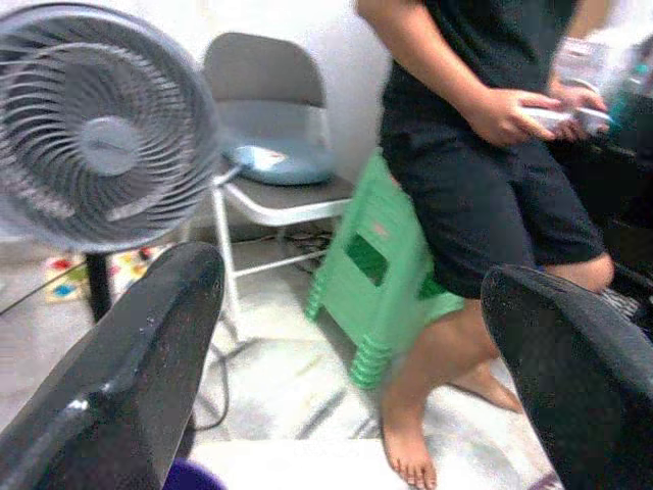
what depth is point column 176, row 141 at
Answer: 0.540 m.
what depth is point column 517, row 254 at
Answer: 0.725 m.
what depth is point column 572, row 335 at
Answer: 0.069 m.
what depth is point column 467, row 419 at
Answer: 1.075 m.
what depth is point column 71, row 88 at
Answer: 0.443 m.
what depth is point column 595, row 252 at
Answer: 0.891 m.
